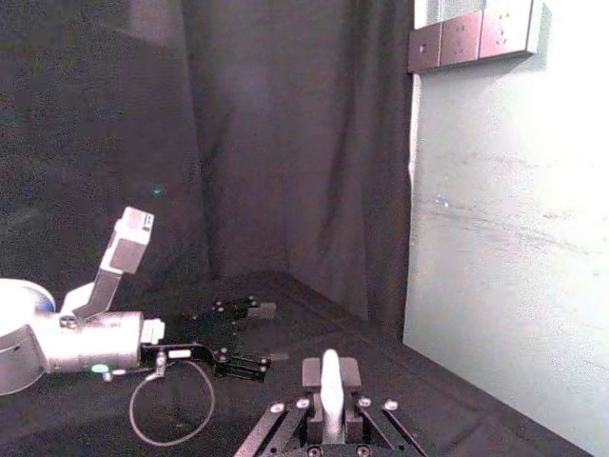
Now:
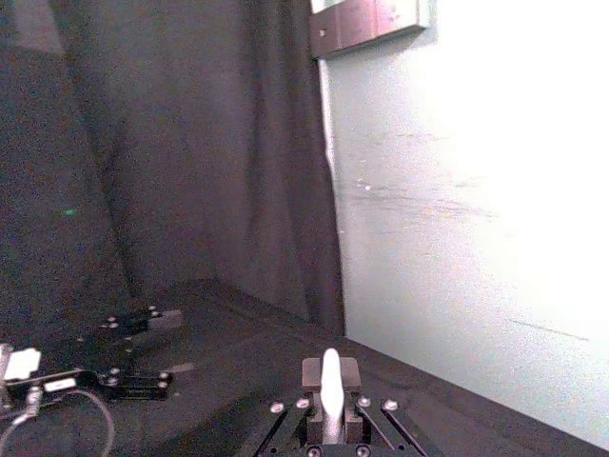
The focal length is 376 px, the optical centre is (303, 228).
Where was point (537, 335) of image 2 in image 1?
out of view
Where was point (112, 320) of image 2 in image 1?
[219, 304]
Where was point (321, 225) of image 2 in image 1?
[393, 234]
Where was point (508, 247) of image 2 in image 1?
[593, 285]
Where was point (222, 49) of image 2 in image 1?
[323, 57]
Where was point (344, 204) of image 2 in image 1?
[420, 217]
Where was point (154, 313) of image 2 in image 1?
[253, 303]
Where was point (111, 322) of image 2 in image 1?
[218, 306]
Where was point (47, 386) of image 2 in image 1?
[169, 353]
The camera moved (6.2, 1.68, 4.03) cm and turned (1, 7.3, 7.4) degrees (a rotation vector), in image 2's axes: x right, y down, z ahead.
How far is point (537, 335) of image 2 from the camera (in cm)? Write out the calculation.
Match in image 1: out of view, so can't triangulate
Depth by eye ≈ 66.0 cm
